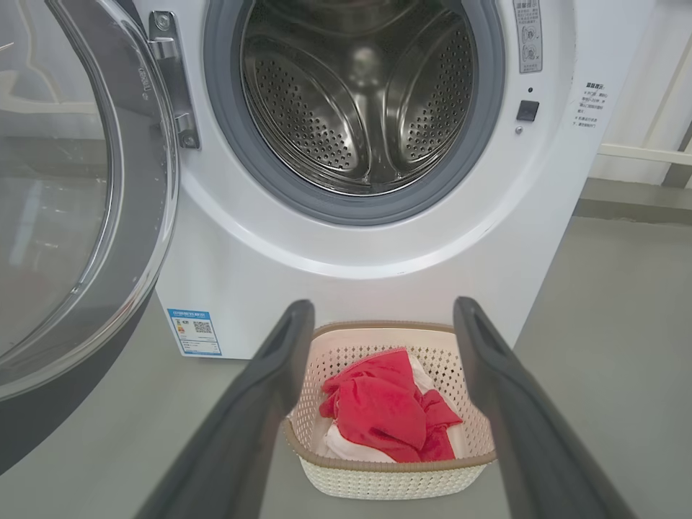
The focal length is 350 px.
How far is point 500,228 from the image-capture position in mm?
448

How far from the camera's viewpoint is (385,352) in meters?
0.529

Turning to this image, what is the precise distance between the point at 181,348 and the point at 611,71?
28.63 inches

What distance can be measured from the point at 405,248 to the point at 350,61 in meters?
0.336

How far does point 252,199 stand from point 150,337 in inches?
16.02

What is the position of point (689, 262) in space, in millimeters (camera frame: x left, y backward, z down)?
(-1037, -932, 12)

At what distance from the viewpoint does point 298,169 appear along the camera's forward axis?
1.608 feet

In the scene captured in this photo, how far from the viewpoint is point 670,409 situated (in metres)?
0.551

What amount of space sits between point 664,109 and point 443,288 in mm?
1222

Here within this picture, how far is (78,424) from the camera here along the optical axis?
561mm

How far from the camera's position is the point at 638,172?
1.304 meters

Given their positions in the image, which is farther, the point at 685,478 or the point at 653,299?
the point at 653,299

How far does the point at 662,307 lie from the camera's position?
0.770m

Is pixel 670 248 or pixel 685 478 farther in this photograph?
pixel 670 248

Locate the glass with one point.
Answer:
(7, 216)

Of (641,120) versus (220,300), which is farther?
(641,120)

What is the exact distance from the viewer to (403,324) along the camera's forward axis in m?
0.552

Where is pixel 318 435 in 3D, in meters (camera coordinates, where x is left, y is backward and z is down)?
(0.033, -0.459, 0.226)
